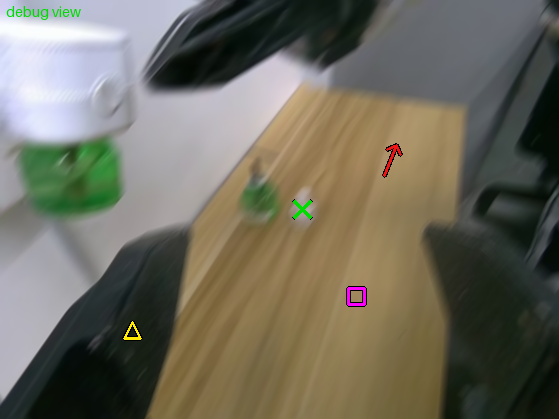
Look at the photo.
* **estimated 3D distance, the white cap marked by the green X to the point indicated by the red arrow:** 20.8 centimetres.
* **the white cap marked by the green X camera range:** 41.1 centimetres.
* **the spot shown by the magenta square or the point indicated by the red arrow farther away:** The point indicated by the red arrow.
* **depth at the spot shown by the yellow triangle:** 6.4 centimetres.
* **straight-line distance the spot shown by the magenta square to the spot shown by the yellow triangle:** 30.1 centimetres.
